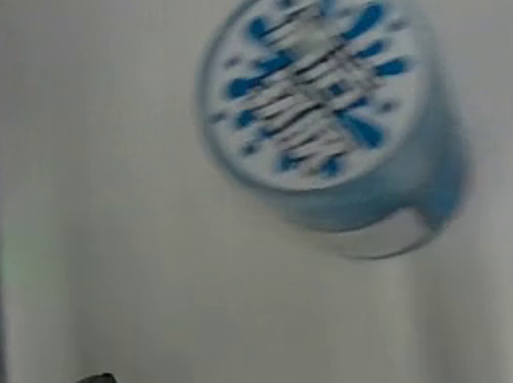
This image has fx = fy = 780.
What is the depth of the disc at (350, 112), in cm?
20.1
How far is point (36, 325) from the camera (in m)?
0.289
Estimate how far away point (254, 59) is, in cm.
20.6
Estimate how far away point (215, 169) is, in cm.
28.0
